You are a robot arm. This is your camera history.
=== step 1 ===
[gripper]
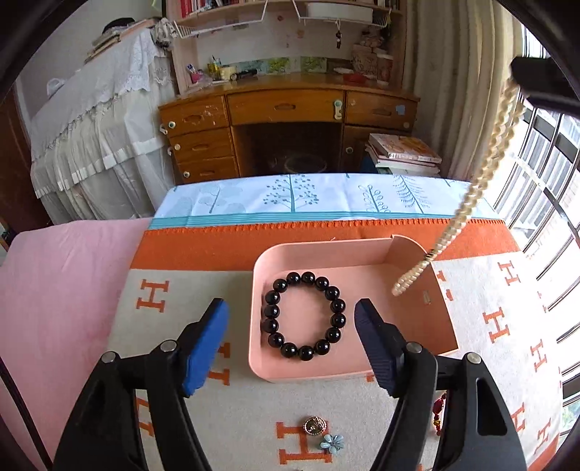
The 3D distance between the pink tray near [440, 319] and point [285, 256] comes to 169 mm.
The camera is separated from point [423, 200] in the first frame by 328 mm.
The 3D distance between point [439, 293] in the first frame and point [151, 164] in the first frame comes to 1231 mm.
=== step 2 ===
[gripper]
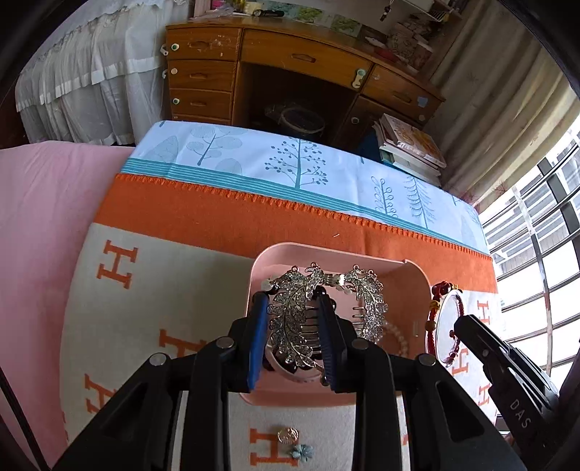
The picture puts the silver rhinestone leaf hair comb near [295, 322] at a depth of 116 mm.
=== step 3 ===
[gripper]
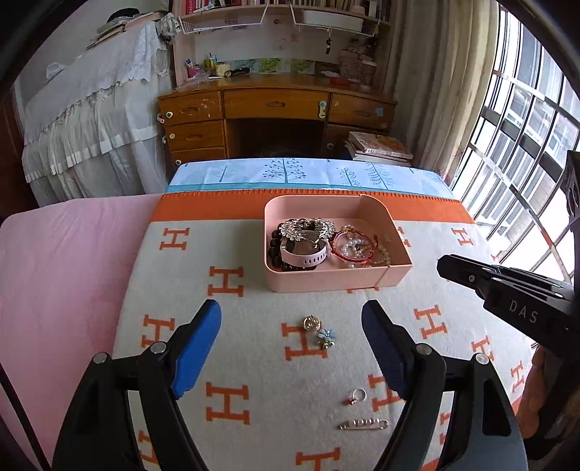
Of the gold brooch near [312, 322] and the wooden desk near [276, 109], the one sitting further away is the wooden desk.
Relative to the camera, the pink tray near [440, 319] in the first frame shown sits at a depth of 164 mm.
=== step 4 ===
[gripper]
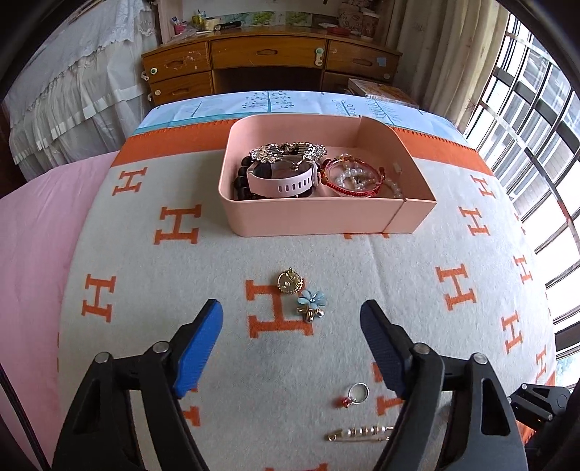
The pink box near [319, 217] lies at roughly 170 mm from the camera.
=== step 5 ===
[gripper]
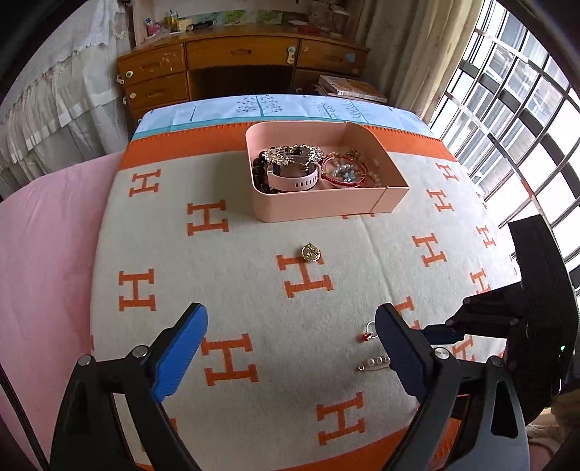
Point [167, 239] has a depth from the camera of 214 mm.
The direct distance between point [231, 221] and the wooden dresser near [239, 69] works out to 1013 mm.
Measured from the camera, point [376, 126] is 370 mm away.
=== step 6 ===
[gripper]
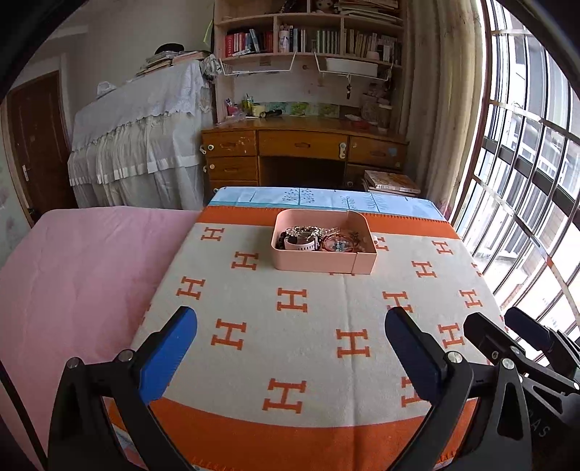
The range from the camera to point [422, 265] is 388 mm.
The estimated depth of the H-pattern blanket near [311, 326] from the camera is 302 mm.
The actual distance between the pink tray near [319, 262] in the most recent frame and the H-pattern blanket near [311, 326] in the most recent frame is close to 110 mm.
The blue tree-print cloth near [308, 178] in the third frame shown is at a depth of 424 mm.
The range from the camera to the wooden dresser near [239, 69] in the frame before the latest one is 805 mm.
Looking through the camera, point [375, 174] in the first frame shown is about 379 mm away.
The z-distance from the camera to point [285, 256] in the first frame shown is 229 mm.
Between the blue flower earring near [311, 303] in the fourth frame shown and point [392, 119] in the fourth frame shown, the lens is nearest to the blue flower earring near [311, 303] in the fourth frame shown.
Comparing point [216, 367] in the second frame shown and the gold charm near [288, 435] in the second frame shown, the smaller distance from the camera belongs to point [216, 367] in the second frame shown.
